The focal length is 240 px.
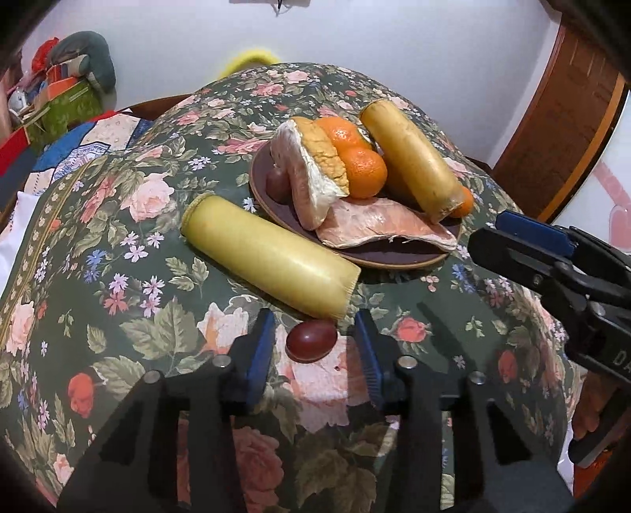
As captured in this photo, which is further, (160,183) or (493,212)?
(493,212)

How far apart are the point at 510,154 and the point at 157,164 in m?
2.412

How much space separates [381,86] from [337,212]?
563 mm

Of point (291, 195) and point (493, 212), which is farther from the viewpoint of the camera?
point (493, 212)

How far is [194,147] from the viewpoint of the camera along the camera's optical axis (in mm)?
203

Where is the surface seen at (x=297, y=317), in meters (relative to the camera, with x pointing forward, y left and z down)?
(0.128, 0.010, 0.034)

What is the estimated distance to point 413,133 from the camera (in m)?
0.147

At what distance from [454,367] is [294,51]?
1.454m

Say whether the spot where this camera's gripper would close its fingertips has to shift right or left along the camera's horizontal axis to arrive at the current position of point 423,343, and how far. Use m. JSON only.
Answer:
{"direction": "right", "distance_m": 0.064}

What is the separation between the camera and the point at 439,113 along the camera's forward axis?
54.39 inches

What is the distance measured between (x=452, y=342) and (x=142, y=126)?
0.930 m

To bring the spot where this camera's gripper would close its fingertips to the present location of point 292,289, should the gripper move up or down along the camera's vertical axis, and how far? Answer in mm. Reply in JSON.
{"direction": "up", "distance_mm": 18}

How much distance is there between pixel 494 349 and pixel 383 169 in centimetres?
15.1

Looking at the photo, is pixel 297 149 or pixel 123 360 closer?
pixel 123 360

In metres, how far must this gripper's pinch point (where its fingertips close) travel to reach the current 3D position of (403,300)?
0.059

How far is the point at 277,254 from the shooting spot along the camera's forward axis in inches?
4.75

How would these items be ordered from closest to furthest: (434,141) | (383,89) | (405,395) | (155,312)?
(405,395)
(155,312)
(434,141)
(383,89)

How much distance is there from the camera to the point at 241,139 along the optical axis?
252mm

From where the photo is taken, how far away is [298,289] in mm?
117

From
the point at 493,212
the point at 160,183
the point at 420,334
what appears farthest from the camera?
the point at 493,212

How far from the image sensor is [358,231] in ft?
0.485

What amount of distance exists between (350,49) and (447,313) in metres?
1.462

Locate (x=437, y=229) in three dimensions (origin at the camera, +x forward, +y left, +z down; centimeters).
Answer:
(15.8, -8.6, -1.8)

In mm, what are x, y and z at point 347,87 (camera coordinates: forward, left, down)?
(453, -72, -382)

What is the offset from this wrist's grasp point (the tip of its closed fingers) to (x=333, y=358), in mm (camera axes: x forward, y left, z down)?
(-14, -9, 18)

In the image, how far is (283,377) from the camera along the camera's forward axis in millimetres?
105

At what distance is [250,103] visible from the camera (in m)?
0.369
